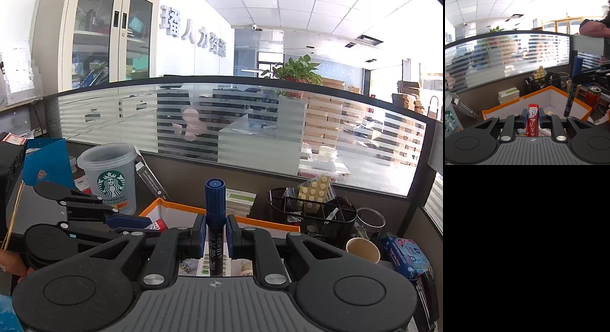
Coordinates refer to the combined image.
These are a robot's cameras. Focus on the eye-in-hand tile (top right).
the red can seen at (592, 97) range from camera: 12 inches.
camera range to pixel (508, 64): 18 inches.
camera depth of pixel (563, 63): 25 inches.
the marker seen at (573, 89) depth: 7 inches.
